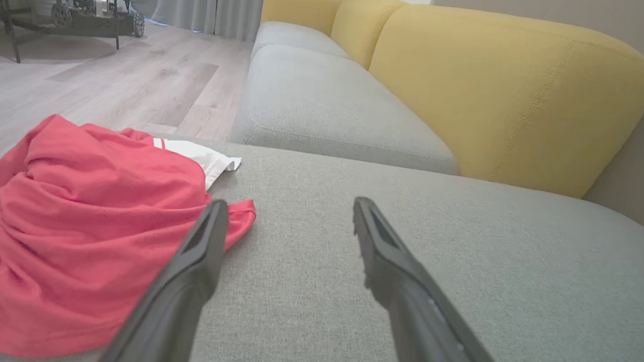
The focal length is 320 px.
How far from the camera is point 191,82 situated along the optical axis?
71.69 inches

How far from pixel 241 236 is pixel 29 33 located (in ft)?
9.206

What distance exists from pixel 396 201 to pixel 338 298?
19.9 centimetres

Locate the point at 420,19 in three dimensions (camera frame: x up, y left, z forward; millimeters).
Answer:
(647, -391, 1257)

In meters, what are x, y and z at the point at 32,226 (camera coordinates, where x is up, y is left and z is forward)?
(-0.033, 0.203, 0.199)

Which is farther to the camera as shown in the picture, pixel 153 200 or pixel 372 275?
pixel 153 200

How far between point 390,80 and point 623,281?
1102 mm

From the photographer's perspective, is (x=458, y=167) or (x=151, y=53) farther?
(x=151, y=53)

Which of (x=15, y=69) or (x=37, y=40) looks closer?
(x=15, y=69)

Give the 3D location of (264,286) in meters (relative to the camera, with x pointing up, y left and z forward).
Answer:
(-0.094, 0.052, 0.282)

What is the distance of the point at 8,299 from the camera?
18.1cm

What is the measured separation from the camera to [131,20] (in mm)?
2377

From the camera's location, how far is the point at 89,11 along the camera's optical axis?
2188 millimetres

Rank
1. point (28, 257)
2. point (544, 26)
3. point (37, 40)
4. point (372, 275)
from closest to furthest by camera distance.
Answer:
point (372, 275), point (28, 257), point (544, 26), point (37, 40)

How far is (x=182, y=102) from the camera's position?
1.549 metres

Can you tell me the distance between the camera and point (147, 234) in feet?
0.745

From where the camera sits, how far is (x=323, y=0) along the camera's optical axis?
2587mm

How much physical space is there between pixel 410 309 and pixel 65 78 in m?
1.987

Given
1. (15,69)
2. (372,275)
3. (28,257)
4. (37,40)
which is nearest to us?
(372,275)

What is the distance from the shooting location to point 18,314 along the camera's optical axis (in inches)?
7.18

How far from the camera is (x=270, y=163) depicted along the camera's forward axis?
1.536 ft

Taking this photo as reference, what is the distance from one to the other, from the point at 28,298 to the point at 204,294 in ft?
0.641

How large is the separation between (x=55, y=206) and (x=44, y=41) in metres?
2.540
